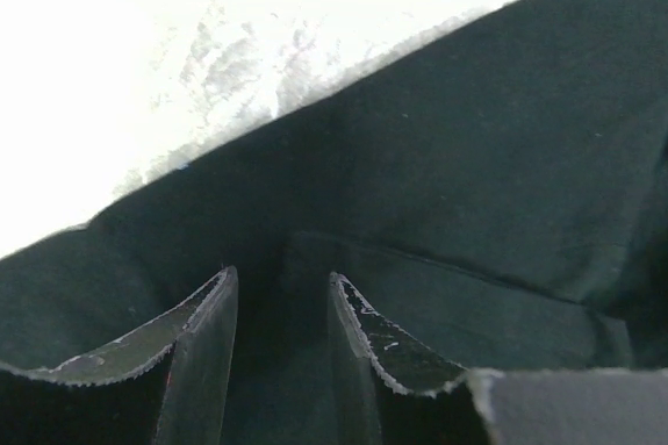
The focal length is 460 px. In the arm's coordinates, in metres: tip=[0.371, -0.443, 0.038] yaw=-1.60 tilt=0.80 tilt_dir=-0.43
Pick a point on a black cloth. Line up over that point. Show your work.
Black cloth: at (502, 160)
Going straight down, the gripper lands at: (272, 274)
Gap right in the picture ≈ 0.090 m
Gap up in the picture ≈ 0.040 m
Picture right, in the arm's axes = (cos(yaw), sin(yaw)) = (cos(-1.60), sin(-1.60)) = (-0.029, -1.000)
Picture up, in the arm's axes = (-sin(yaw), cos(yaw)) = (1.000, -0.029)
Move = gap right × picture right + gap up × picture up = 0.090 × (-0.029, -1.000) + 0.040 × (1.000, -0.029) = (0.037, -0.091) m
Target = tip + move = (0.371, -0.443) + (0.037, -0.091) = (0.408, -0.534) m
Distance to move = √(0.037² + (-0.091)²) = 0.098 m
Lined up before the move (within 0.02 m)? 0.098 ≥ 0.02, so no
